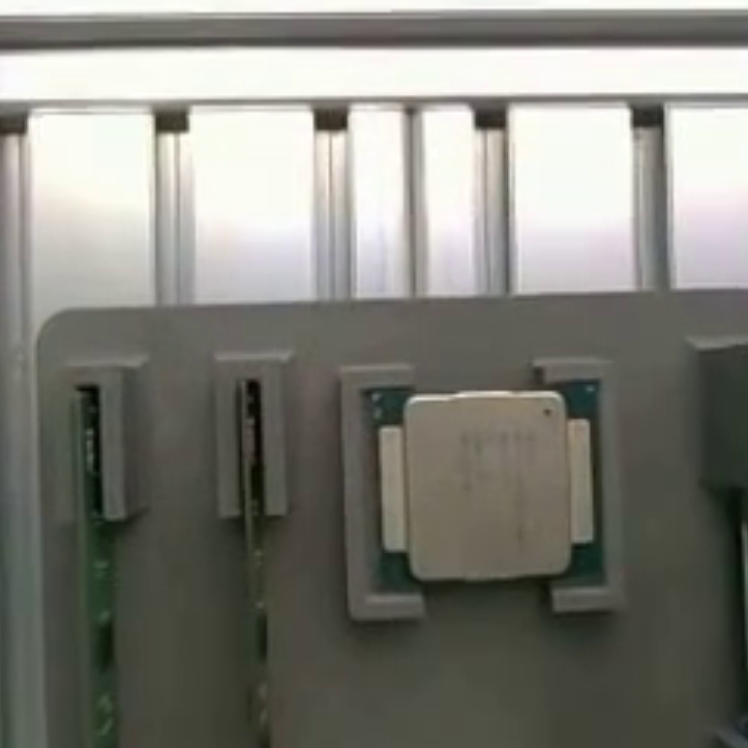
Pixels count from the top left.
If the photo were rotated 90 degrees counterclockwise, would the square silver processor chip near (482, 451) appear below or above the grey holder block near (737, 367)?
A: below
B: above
A
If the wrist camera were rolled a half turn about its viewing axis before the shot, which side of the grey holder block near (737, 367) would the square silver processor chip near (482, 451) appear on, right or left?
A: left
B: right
B
